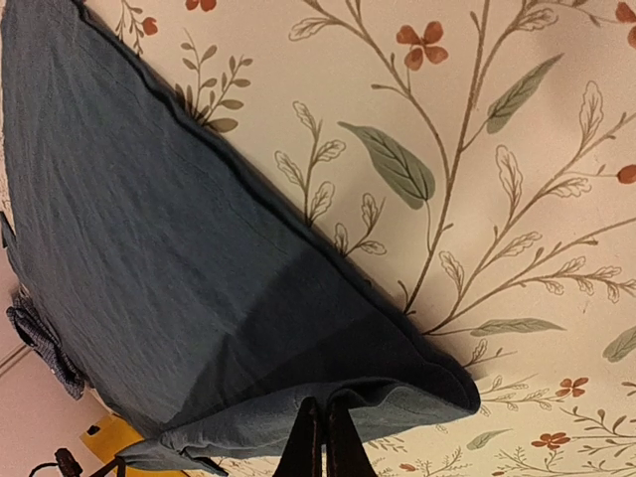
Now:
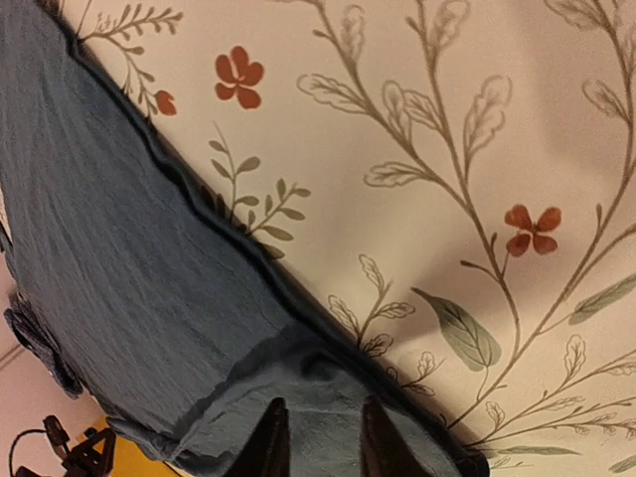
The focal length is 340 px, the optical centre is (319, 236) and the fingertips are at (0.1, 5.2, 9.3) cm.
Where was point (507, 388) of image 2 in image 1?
[454, 227]
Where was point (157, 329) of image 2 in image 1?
[146, 267]
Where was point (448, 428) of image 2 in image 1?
[410, 306]
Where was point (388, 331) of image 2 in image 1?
[328, 177]
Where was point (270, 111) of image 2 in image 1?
[223, 8]
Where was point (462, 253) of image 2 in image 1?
[371, 78]
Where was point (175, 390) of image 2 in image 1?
[165, 344]
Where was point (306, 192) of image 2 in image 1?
[249, 60]
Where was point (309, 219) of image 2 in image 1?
[253, 83]
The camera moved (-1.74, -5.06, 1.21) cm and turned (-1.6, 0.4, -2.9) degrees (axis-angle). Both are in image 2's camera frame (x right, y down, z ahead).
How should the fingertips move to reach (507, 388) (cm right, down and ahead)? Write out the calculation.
Match in image 1: (454, 227)
Lens distortion: too large to triangulate
Depth by eye: about 8.7 cm
Right of the camera: about 5.8 cm
Down from the camera: about 4.7 cm
Offset = (right, down, depth) - fingertips = (5.8, 4.7, 8.7) - (0.1, 5.2, 9.3) = (5.7, -0.5, -0.6) cm
Between the fingers? no
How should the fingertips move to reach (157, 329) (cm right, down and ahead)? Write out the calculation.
Match in image 1: (146, 267)
Lens distortion: too large to triangulate
Depth by eye: about 17.4 cm
Right of the camera: about -9.3 cm
Down from the camera: about 5.3 cm
Offset = (right, down, depth) - fingertips = (-9.3, 5.3, 17.4) - (0.1, 5.2, 9.3) = (-9.4, 0.1, 8.1) cm
Between the fingers? no
